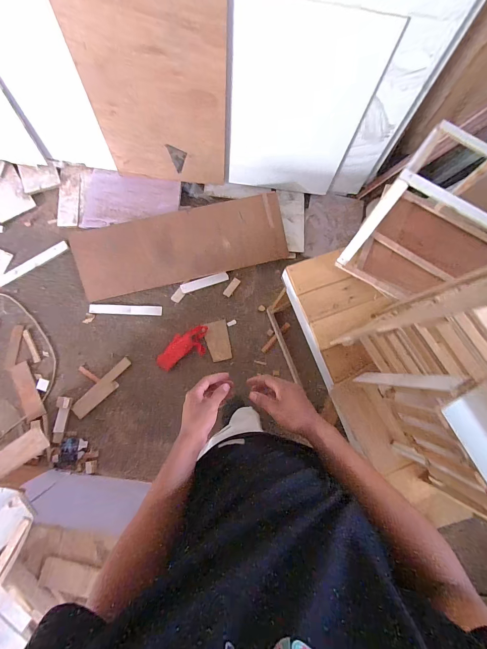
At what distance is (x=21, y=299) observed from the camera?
1.412 m

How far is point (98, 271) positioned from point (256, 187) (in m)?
0.933

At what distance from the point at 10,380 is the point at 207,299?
1010mm

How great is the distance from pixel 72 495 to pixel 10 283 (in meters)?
1.038

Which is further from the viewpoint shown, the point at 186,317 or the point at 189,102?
the point at 186,317

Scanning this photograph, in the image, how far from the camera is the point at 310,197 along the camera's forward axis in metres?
1.549

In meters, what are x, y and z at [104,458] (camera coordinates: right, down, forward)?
(-0.632, 0.609, 1.313)

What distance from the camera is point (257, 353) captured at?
1432 mm

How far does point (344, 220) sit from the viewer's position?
154.1 centimetres

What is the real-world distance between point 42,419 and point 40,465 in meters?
0.195

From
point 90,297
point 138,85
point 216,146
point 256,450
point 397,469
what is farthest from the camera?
point 90,297

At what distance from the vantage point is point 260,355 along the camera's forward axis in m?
1.432

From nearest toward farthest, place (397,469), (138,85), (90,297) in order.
(397,469) < (138,85) < (90,297)

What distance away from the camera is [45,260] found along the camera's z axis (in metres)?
1.435

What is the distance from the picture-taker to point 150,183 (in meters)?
1.458

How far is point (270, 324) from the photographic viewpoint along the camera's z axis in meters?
1.446

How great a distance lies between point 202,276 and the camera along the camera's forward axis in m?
1.461

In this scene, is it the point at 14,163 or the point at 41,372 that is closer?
the point at 41,372

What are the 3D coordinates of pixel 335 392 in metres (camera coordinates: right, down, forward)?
(0.266, 0.199, 0.838)

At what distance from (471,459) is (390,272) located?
61.3cm

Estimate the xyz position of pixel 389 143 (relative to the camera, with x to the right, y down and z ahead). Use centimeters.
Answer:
(64.4, -79.7, 126.9)

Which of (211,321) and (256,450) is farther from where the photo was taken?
(211,321)

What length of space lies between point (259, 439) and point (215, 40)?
123.2 centimetres
